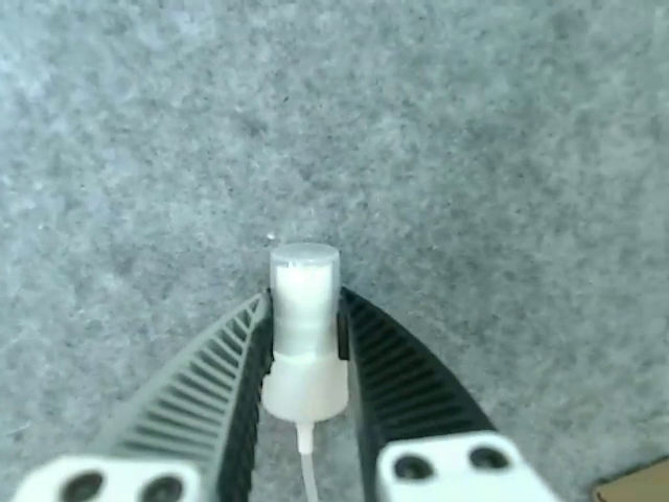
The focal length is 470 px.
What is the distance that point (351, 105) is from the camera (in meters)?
0.122

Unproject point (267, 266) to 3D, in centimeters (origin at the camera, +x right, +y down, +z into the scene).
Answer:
(-1.8, 0.4, 12.9)

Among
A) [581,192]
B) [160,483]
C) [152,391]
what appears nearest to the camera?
[160,483]

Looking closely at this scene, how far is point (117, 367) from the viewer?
13.0cm

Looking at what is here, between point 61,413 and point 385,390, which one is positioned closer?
point 385,390

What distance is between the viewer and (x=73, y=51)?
11.1 centimetres

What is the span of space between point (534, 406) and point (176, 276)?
11.8cm

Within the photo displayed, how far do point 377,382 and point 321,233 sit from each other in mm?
48

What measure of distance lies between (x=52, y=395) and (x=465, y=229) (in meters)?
0.124

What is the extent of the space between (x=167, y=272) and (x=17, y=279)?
0.037 meters

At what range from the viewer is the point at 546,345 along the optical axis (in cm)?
14.7

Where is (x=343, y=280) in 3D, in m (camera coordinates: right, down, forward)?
(0.003, 0.008, 0.133)

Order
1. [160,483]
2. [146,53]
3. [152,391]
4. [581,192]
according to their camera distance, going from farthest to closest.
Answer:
[581,192]
[146,53]
[152,391]
[160,483]

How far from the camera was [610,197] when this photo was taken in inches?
5.45

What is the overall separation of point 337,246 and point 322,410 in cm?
4.5

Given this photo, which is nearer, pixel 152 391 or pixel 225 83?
pixel 152 391

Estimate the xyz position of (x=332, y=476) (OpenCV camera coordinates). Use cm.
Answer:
(0.0, 7.0, 14.8)

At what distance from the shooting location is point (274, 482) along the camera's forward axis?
0.478ft

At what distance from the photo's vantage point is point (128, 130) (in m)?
0.116

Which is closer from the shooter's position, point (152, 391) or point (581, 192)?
point (152, 391)

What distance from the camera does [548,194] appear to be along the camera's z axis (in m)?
0.135

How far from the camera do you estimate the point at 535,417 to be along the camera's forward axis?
153 millimetres
